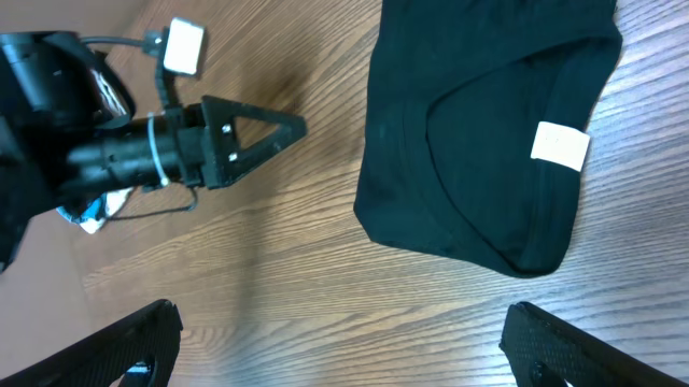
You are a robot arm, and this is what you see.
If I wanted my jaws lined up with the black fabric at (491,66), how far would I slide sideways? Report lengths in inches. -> Looks like 4.6 in to the right.
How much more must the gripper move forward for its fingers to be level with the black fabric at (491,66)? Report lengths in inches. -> 8.6 in from the fingertips.
